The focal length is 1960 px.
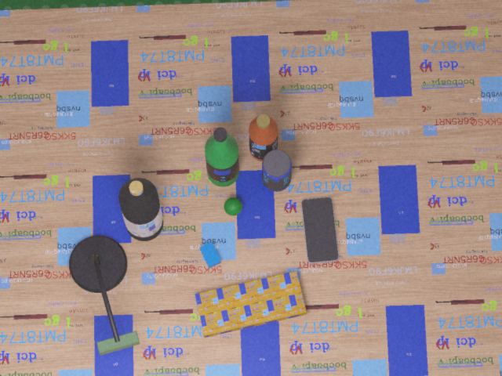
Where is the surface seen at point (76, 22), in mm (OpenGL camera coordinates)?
(-419, 398, -4689)

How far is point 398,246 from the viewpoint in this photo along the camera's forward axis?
453.5 cm

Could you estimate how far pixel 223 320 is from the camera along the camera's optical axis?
4.463 metres

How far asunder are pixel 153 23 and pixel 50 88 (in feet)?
0.958

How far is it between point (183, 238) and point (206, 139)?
0.245 m

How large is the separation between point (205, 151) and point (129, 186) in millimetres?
233

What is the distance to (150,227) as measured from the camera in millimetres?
4440

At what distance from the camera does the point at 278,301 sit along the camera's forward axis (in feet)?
14.681

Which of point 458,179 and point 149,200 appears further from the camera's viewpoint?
point 458,179

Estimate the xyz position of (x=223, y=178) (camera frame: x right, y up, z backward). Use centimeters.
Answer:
(-6.4, 2.3, -450.4)

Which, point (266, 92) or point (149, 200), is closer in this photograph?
point (149, 200)

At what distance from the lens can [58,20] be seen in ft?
15.389

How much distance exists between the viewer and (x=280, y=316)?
446.5cm

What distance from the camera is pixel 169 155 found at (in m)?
4.598

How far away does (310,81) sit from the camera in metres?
4.644

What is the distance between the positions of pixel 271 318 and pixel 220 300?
12.4 centimetres
